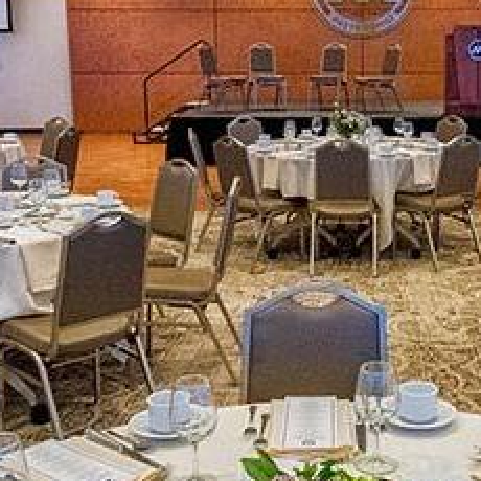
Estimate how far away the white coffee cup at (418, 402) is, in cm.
228.5
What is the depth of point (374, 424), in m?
2.037
